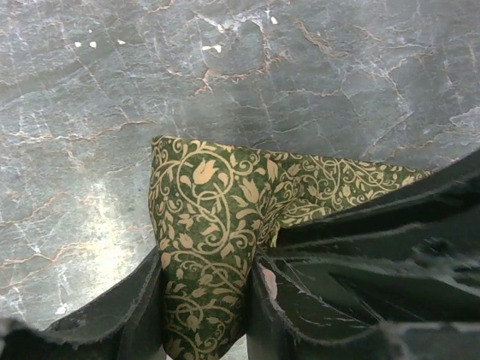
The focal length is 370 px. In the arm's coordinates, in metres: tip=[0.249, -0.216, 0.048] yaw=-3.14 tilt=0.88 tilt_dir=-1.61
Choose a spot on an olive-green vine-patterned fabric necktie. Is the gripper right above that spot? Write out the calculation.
Olive-green vine-patterned fabric necktie: at (232, 192)
Spot straight below the gripper: (207, 252)
Offset right in the picture ~ 0.005 m
Offset up in the picture ~ 0.023 m
Picture right, in the arm's axes = (cos(yaw), sin(yaw)) = (cos(-3.14), sin(-3.14)) = (-1.000, -0.002)
Picture up, in the arm's axes = (-sin(yaw), cos(yaw)) = (0.002, -1.000)
Move = offset right * picture right + offset up * picture up = 0.005 * (-1.000, -0.002) + 0.023 * (0.002, -1.000) = (-0.005, -0.023) m
Goal = tip + move = (0.249, -0.216) + (-0.005, -0.023) = (0.244, -0.239) m
Length of the move = sqrt((-0.005)**2 + (-0.023)**2) = 0.024 m
Lined up (within 0.02 m)? 0.024 >= 0.02, so no
